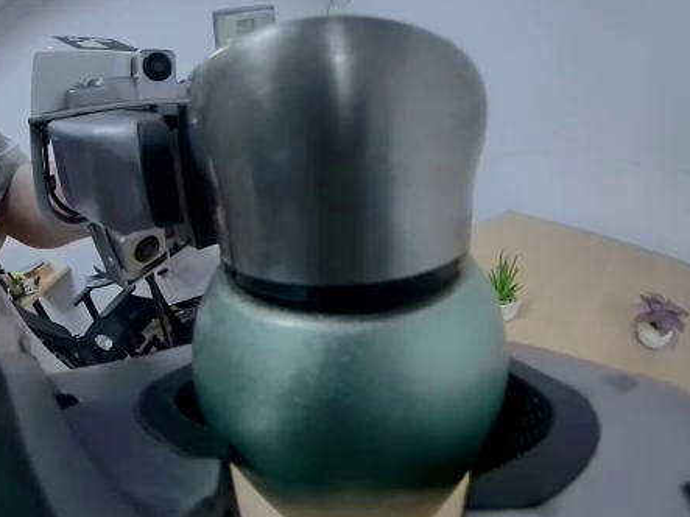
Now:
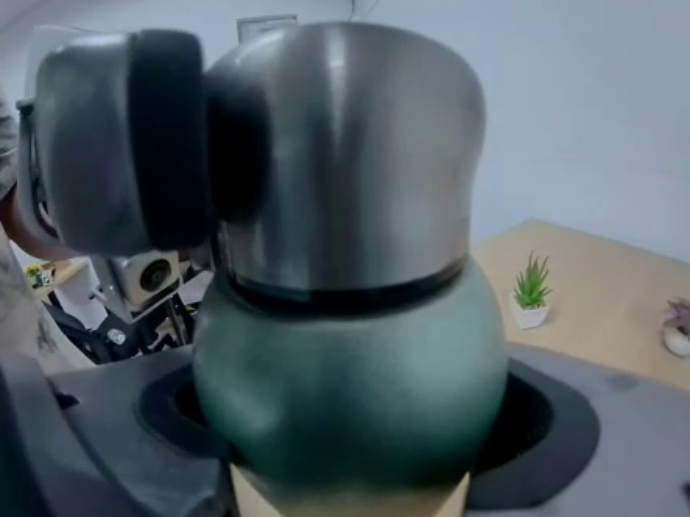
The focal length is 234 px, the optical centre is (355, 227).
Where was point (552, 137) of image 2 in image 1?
[529, 131]
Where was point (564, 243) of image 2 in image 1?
[540, 236]
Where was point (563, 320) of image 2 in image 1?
[535, 314]
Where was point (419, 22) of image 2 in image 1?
[398, 13]
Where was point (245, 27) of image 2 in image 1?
[221, 18]
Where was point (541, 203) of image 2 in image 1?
[518, 195]
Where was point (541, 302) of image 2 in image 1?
[513, 298]
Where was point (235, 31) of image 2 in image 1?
[212, 24]
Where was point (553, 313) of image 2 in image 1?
[525, 308]
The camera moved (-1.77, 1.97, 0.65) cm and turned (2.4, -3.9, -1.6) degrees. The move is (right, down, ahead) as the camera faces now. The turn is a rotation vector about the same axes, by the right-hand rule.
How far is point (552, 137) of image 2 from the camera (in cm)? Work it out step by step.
Match in image 1: (529, 131)
Lens distortion: too large to triangulate
Depth by eye ~ 66.7 cm
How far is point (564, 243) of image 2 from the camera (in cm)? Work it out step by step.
Match in image 1: (540, 236)
Lens distortion: too large to triangulate
Depth by eye ~ 56.6 cm
